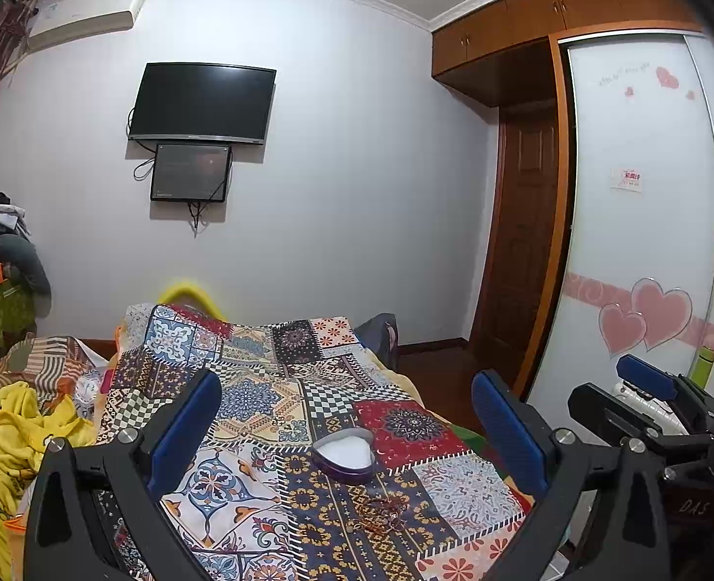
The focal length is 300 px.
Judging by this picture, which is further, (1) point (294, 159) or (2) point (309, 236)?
(2) point (309, 236)

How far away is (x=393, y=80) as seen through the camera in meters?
1.559

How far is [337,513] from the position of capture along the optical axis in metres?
0.304

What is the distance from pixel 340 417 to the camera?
1.668 feet

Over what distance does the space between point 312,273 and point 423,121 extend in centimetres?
123.7

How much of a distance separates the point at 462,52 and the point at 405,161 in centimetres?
87.0

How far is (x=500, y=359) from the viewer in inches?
78.60

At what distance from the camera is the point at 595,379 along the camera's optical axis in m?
0.866

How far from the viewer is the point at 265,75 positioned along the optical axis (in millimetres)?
1195

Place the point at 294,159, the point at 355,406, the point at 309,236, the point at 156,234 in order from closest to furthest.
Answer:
the point at 355,406, the point at 156,234, the point at 294,159, the point at 309,236

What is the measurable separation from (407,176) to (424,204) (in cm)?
22.9

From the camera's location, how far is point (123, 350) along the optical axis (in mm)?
606

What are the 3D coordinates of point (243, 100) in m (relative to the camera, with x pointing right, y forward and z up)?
(-0.560, 1.193, 0.949)

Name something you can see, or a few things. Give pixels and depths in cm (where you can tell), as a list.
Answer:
- purple heart-shaped box (344, 456): 38.8 cm
- wardrobe door (638, 246)
- patchwork bedspread (258, 397): 51.6 cm
- yellow blanket (10, 441)

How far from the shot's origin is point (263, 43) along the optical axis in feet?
3.854

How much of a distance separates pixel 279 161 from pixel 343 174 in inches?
14.62

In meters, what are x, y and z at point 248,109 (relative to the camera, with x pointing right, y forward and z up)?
(-0.533, 1.222, 0.898)

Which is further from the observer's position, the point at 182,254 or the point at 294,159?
the point at 294,159
